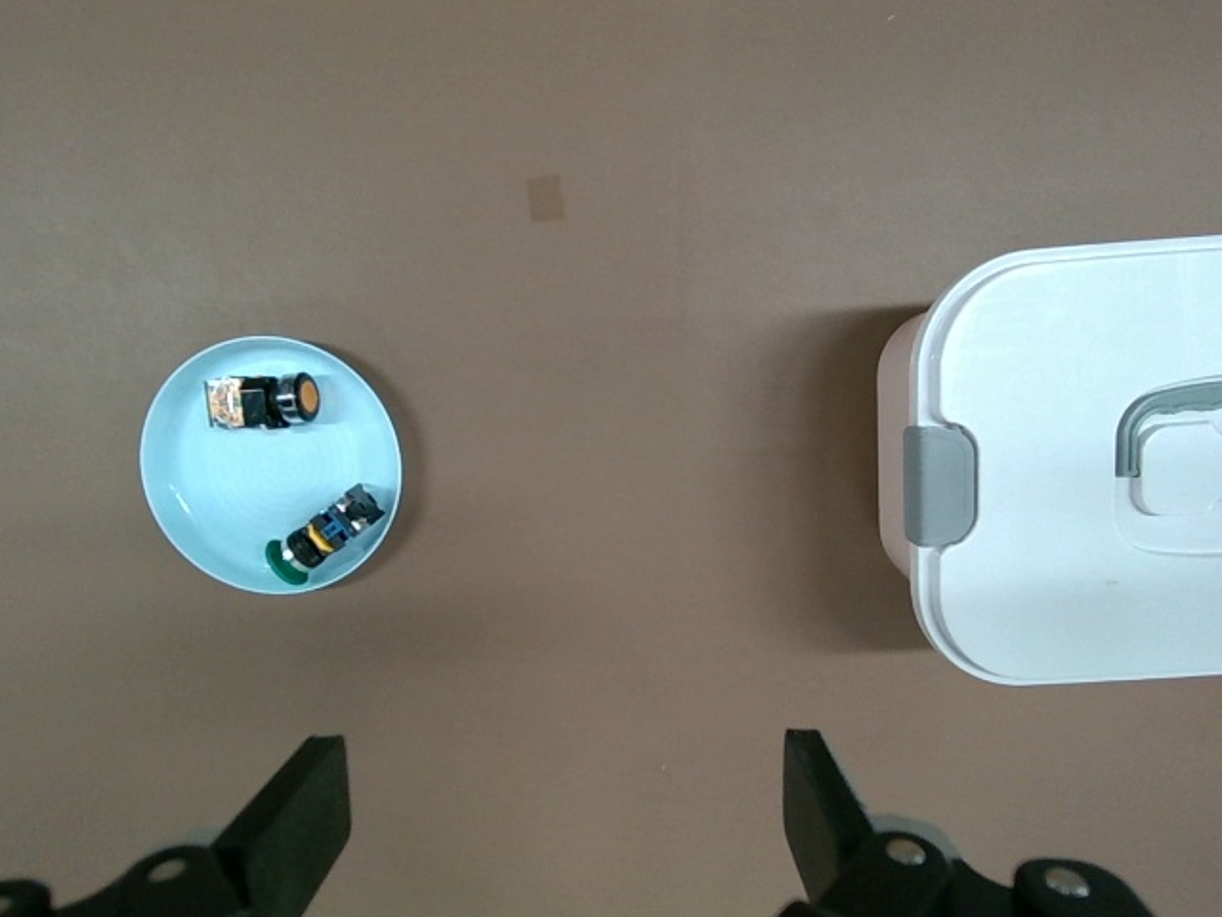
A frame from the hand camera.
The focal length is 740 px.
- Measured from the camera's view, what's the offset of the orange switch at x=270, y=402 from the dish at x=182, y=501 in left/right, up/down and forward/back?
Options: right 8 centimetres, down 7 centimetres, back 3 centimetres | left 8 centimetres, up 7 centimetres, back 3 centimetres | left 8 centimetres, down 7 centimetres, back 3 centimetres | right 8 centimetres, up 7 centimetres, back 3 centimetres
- right 8 centimetres, up 7 centimetres, back 3 centimetres
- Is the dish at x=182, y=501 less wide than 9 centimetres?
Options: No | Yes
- No
